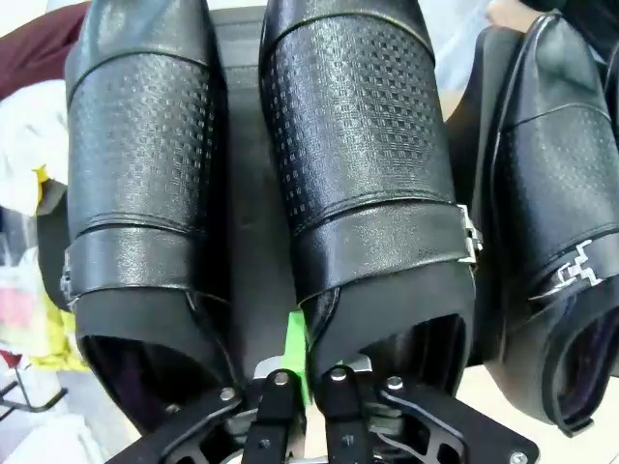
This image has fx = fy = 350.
distance from camera to point [498, 61]? Measure in centimeters. Roughly is fine. Format: JSON -> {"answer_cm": 17}
Compare the depth of point [18, 337] and point [316, 70]; which is closer to the camera? Format: JSON -> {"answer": "point [316, 70]"}
Looking at this photo, what's the depth of point [496, 111]? Measure in centimeters. Roughly is fine. Format: JSON -> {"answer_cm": 18}
Which one is farther, camera-wise: point [473, 78] or point [437, 298]? Format: JSON -> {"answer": "point [473, 78]"}
